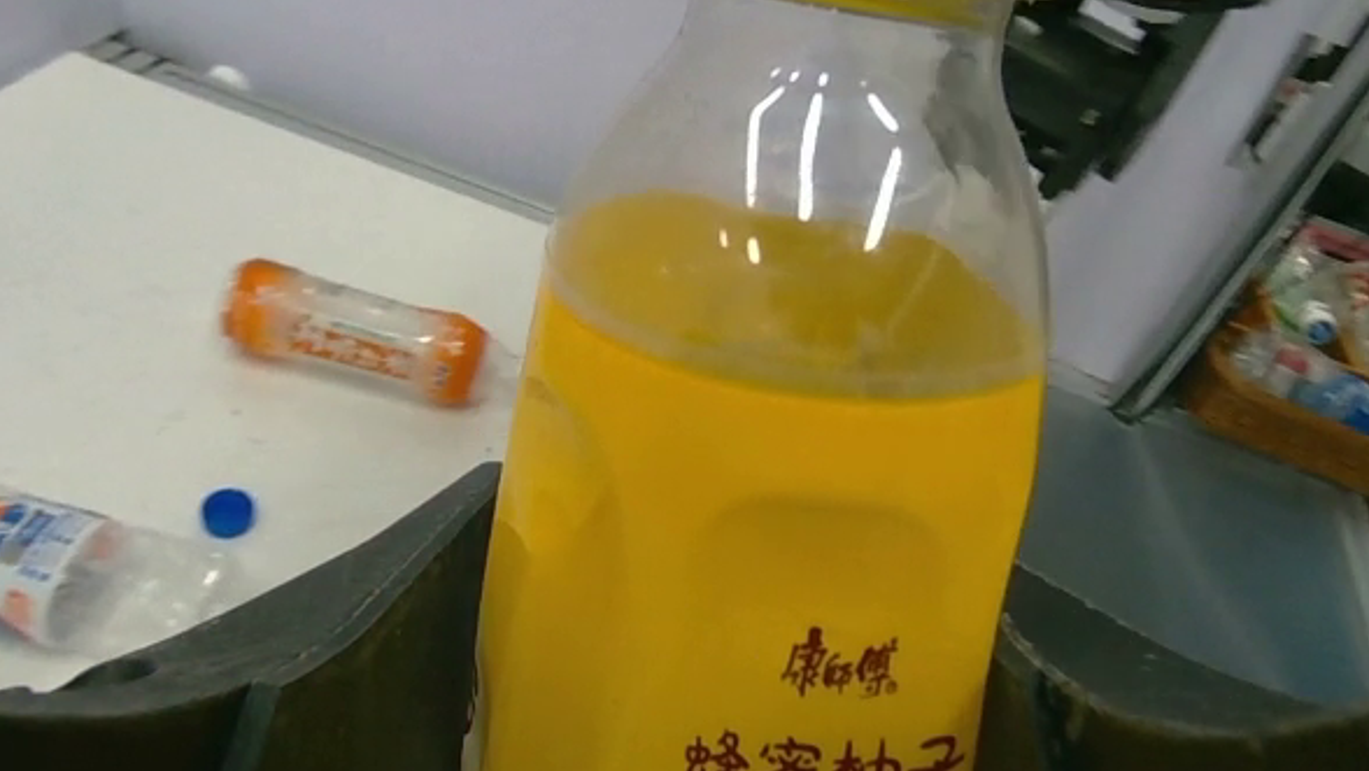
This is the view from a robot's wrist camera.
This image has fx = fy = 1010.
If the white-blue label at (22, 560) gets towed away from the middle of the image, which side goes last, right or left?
right

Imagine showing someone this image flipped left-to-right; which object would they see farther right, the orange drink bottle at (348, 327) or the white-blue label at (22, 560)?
the white-blue label

